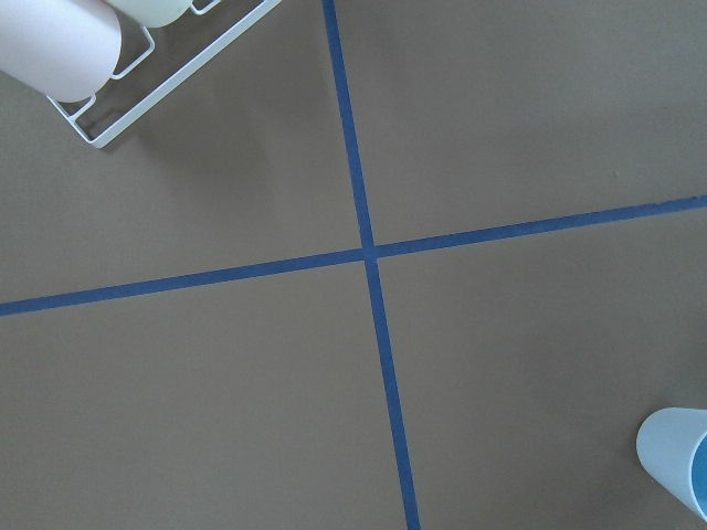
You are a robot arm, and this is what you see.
range the point at [703, 99] to the cup rack at [133, 83] (meters):
0.47
depth to the point at [695, 21] (meters):
0.42
the cup rack at [133, 83] depth value (meters):
0.42
lens-to-point at [539, 485] distance (meters):
0.39
the point at [66, 150] z-depth (meters):
0.42
measured depth of the point at [554, 96] (meters):
0.42
the point at [554, 96] distance from the point at [539, 485] (meters):
0.31
the point at [703, 99] depth estimate (meters):
0.42
